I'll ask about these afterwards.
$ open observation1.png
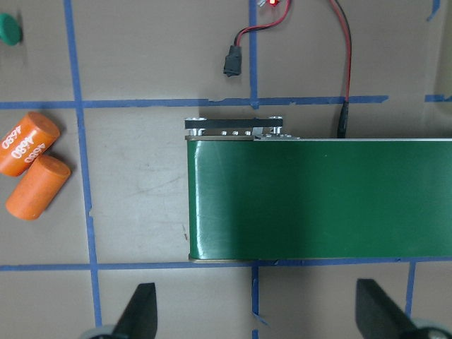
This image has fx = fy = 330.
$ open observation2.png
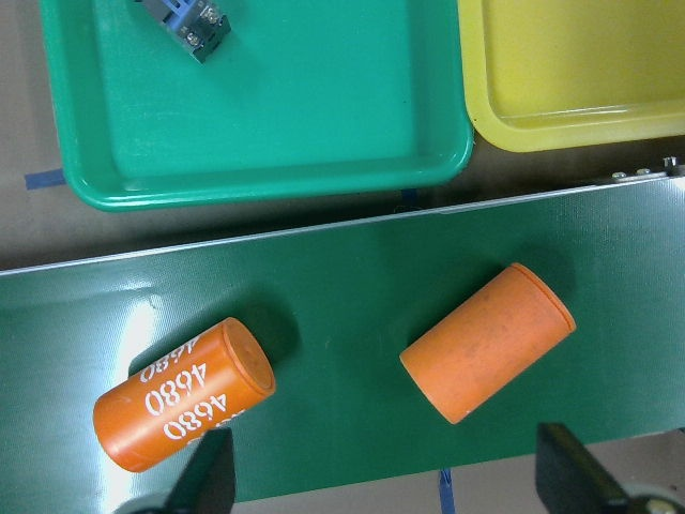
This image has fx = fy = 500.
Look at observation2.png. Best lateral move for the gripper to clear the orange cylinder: right.
